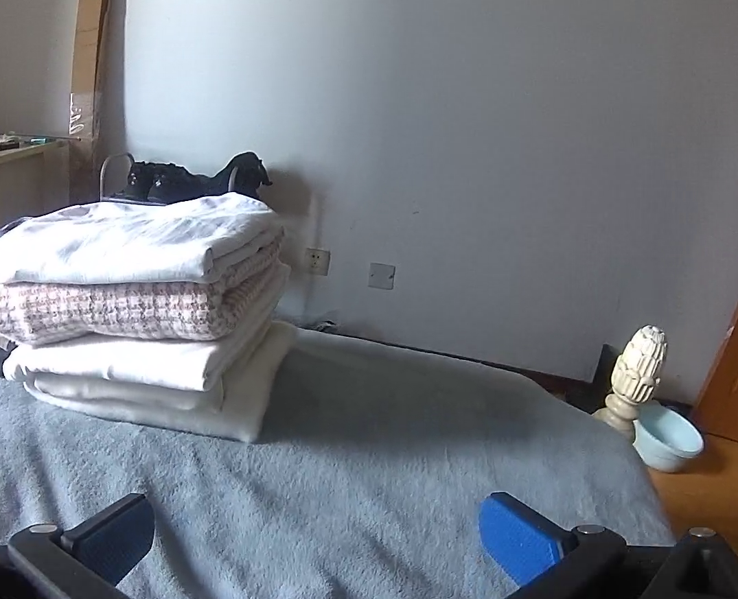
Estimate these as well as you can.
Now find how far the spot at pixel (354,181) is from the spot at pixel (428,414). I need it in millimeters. 1203 millimeters
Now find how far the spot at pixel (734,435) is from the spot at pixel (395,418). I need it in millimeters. 2006 millimeters
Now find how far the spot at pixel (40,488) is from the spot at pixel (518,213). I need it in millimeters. 1650 millimeters
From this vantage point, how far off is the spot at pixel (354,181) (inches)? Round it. 67 inches
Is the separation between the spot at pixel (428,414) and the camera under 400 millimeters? no
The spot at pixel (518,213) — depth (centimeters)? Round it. 173 centimeters
